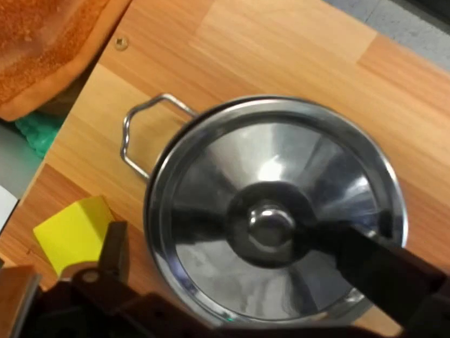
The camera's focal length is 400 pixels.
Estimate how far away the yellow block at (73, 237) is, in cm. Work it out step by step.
True span ~ 3.8 cm
Endpoints: (45, 254), (112, 216)
Apparent span = sqrt((112 - 45)**2 + (254 - 216)**2) = 77 px
Distance from the camera = focal length * true span / apparent span = 400 * 3.8 / 77 = 19.7 cm
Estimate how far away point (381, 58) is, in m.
0.185
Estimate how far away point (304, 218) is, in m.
0.169
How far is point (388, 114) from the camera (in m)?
0.186
